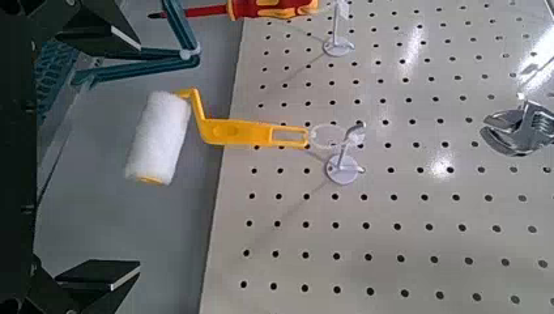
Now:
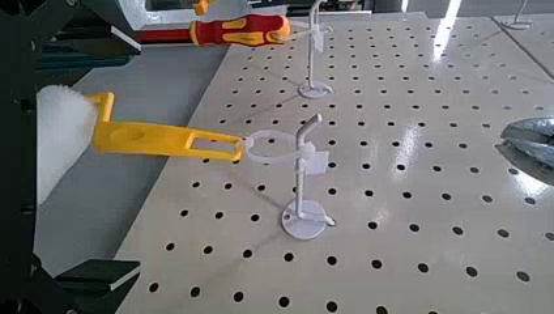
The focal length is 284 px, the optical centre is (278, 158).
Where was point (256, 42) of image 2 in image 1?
[289, 15]
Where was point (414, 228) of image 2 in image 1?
[420, 170]
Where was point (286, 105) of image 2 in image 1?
[314, 65]
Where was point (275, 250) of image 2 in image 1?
[324, 193]
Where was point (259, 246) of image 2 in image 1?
[313, 191]
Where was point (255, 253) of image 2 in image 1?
[311, 195]
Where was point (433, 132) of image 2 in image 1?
[440, 86]
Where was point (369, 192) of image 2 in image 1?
[388, 145]
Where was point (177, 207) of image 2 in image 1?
[247, 166]
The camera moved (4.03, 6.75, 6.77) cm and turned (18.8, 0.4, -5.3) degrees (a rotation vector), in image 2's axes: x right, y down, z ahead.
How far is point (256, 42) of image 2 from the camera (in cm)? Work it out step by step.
In image 1: (289, 15)
Lens distortion: small
Without the rotation = (289, 15) rotated by (-18.8, -0.4, 5.3) degrees = (294, 120)
Shift in y = 120 - 42 = 78 px
Pixels from centre = 120 - 158 = -38 px
Depth = (focal length * move down - pixels from centre * move ahead) / shift = (284 * 6.75 - (-38) * 6.77) / 78 = (1917 - (-257.26)) / 78 = 2174.26 / 78 = 27.9 cm
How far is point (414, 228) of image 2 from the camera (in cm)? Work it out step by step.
In image 1: (420, 170)
Lens distortion: small
Without the rotation = (420, 170) rotated by (-18.8, -0.4, 5.3) degrees = (422, 282)
Shift in y = 282 - 228 = 54 px
Pixels from centre = 282 - 158 = 124 px
Depth = (focal length * move down - pixels from centre * move ahead) / shift = (284 * 6.75 - 124 * 6.77) / 54 = (1917 - 839.48) / 54 = 1077.52 / 54 = 20.0 cm
